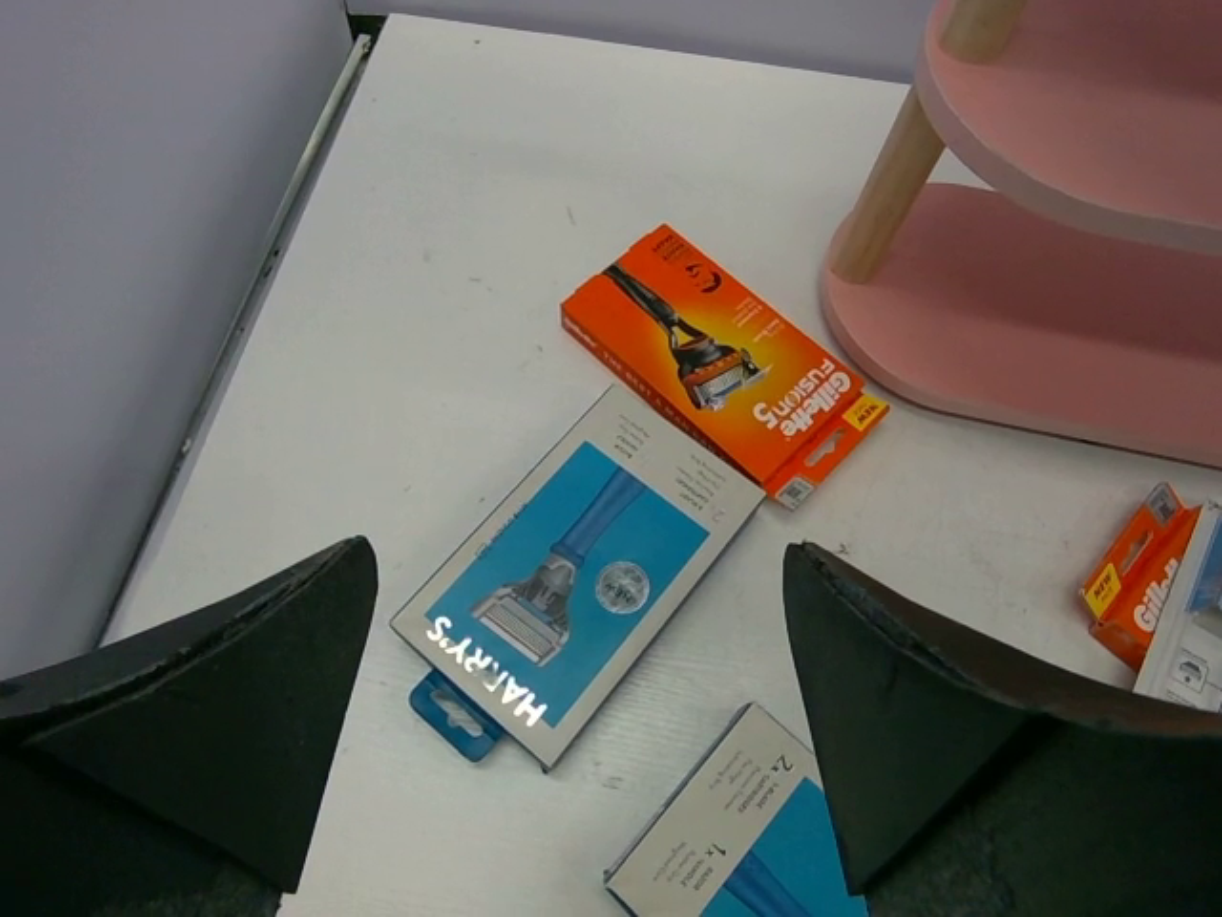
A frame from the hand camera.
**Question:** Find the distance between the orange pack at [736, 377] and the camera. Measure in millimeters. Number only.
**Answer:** 465

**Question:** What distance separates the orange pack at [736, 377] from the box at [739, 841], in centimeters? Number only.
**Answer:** 25.8

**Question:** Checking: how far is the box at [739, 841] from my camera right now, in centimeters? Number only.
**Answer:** 35.2

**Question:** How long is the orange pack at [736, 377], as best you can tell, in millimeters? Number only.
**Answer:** 194

